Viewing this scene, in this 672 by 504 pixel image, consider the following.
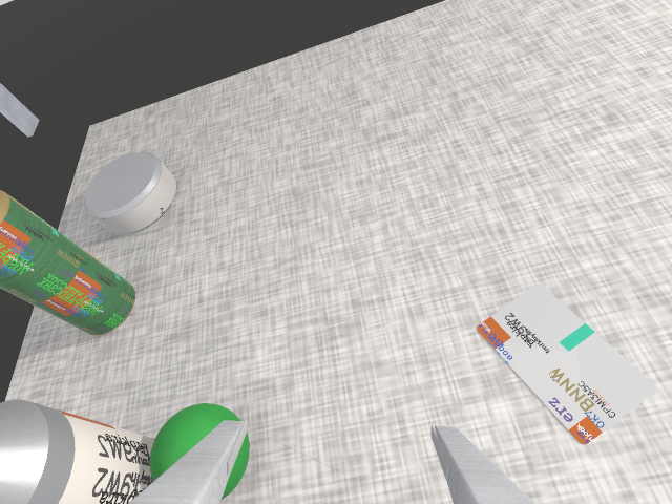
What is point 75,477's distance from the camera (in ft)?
0.66

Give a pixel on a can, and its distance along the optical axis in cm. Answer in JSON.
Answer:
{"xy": [59, 273], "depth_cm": 30.0}

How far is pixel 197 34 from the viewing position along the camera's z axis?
8.235 ft

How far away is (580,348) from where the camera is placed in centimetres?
25.5

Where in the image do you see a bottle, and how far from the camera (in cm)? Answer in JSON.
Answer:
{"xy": [68, 458], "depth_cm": 19.9}

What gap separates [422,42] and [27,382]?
0.50 metres

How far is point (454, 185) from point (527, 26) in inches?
8.61

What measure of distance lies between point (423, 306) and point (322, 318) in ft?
0.24

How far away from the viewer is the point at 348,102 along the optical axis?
444 millimetres

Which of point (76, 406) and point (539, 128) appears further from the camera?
point (539, 128)

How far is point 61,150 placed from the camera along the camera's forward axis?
7.210 feet

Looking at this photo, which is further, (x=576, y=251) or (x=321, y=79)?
(x=321, y=79)

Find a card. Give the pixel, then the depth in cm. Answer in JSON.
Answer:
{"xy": [565, 363], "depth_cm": 25.3}

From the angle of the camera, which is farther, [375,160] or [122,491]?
[375,160]

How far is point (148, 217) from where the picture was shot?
16.14 inches

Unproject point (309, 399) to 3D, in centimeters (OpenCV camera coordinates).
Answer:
(-1.8, 9.9, 28.3)

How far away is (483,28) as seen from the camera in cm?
45.0

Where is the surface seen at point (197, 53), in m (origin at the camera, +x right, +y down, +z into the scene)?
(-0.778, -1.121, 2.381)

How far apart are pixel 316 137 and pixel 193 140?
15.3cm

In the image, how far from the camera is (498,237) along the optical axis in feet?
1.02
